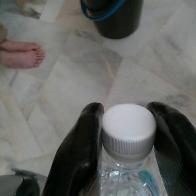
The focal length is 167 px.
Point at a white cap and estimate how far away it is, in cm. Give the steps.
Location: (129, 130)
Endpoints: (129, 103), (129, 162)
Apparent span = 162 - 103 = 59 px
True span ≈ 3.0 cm
Distance from the camera = focal length · true span / apparent span = 167 · 3.0 / 59 = 8.5 cm
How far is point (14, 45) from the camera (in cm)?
84.8
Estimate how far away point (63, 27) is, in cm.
90.1
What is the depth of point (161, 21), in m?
0.81
